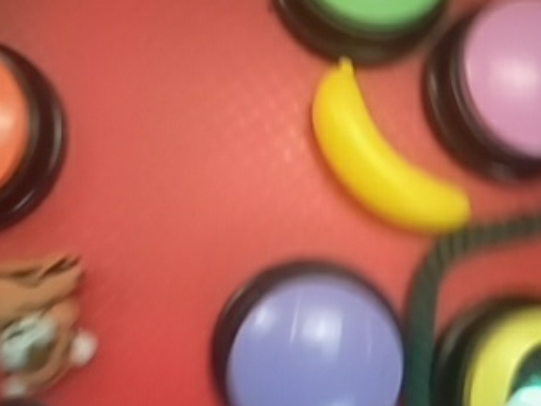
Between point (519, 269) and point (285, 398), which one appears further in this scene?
point (519, 269)

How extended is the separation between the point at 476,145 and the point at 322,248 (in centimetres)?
8.3

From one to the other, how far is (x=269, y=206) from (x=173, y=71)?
0.08 metres

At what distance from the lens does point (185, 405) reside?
0.823 ft

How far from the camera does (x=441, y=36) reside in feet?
0.87

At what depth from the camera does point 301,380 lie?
0.746ft

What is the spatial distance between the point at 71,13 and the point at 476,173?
20.2cm

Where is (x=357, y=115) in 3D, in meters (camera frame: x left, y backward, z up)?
(-0.038, -0.254, 0.039)

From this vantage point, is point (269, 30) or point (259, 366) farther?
point (269, 30)

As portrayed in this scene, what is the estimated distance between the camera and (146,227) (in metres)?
0.26

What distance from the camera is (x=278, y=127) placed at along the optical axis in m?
0.27

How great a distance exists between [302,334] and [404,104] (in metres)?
0.12

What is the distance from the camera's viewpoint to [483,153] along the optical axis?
25.5 cm

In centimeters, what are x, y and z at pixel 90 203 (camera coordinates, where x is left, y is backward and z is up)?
(8.0, -26.0, 0.0)

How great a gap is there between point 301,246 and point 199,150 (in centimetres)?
6.3

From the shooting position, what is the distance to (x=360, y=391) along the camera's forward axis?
22.8 centimetres

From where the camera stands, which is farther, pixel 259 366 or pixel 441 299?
pixel 441 299

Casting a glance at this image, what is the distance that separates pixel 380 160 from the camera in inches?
9.84

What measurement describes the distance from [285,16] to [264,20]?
0.44 inches

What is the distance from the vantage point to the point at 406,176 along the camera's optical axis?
250 mm

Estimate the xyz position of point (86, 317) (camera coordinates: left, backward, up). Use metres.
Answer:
(0.080, -0.254, -0.050)
